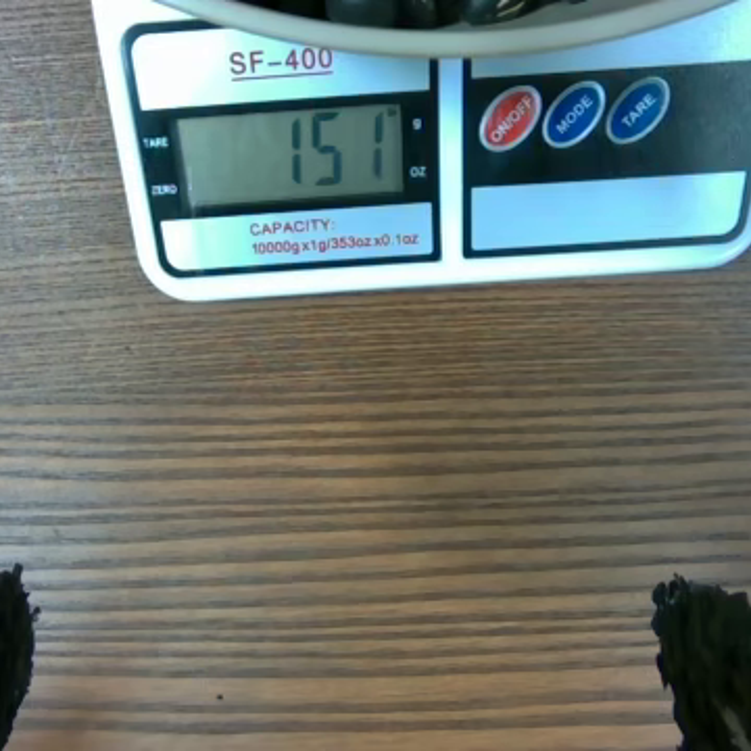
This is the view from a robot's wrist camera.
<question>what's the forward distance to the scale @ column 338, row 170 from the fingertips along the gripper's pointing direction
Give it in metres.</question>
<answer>roughly 0.091m</answer>
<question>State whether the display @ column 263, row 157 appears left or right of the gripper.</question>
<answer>left</answer>
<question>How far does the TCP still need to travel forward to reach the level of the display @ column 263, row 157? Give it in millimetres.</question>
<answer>roughly 91mm</answer>
